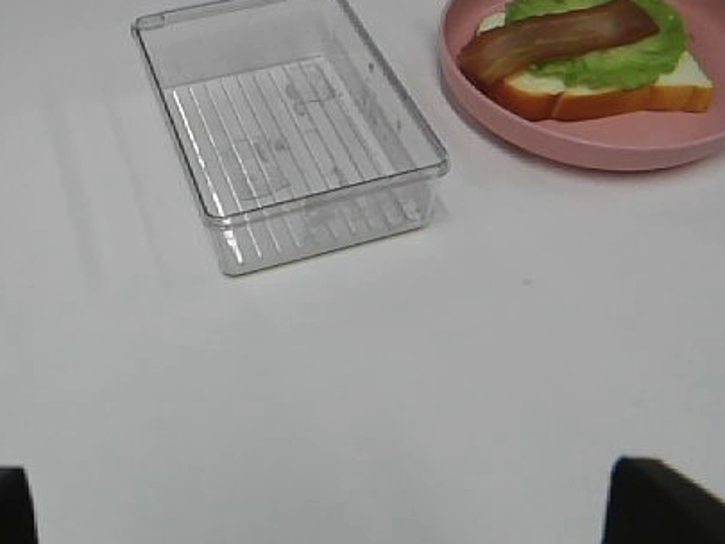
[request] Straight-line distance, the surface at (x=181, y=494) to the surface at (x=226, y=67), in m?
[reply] about 0.308 metres
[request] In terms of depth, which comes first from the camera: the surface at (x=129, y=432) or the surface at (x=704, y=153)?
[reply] the surface at (x=129, y=432)
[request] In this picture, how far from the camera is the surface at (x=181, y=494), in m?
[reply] about 0.385 metres
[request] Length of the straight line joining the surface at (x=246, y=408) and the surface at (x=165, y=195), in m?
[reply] about 0.156 metres
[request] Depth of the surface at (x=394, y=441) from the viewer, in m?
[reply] about 0.408 metres
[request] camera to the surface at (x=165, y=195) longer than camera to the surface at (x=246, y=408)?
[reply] yes
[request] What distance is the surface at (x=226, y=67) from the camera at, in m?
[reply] about 0.585 metres
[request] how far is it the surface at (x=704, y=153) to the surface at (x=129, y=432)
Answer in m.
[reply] about 0.359 metres
